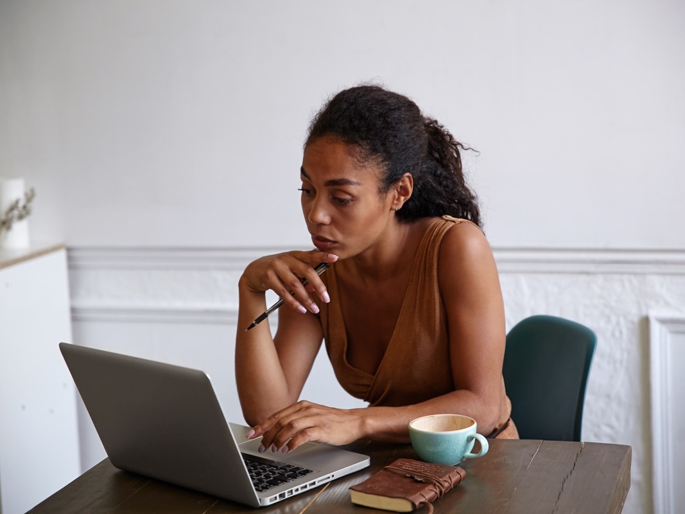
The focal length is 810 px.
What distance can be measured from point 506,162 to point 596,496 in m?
1.54

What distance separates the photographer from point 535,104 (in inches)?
98.4

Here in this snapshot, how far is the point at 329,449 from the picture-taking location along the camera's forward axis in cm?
137

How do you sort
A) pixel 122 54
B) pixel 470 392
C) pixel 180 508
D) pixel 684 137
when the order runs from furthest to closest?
pixel 122 54 > pixel 684 137 > pixel 470 392 > pixel 180 508

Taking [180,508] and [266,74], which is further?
[266,74]

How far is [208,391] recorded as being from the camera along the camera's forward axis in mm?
1111

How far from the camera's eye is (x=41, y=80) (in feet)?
9.57

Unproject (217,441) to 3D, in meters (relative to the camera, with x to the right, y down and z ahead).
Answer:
(-0.18, 0.26, 1.15)

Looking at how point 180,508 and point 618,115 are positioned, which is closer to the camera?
point 180,508

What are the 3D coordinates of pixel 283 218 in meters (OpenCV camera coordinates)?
(-0.20, -0.13, 2.75)

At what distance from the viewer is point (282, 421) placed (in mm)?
1310

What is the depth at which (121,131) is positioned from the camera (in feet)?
9.42

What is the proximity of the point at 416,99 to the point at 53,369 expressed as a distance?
1548mm

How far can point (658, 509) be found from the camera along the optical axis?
100 inches

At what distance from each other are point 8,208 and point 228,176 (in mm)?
781

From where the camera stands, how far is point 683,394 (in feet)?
8.17

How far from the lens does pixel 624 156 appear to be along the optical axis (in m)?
2.46

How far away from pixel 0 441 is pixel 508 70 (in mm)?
1982

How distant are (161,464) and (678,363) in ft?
5.90

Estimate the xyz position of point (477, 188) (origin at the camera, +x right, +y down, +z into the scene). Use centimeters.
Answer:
(43, -22, 258)

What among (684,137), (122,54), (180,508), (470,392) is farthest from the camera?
(122,54)

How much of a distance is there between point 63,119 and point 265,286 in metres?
1.66

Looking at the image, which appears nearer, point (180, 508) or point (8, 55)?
point (180, 508)
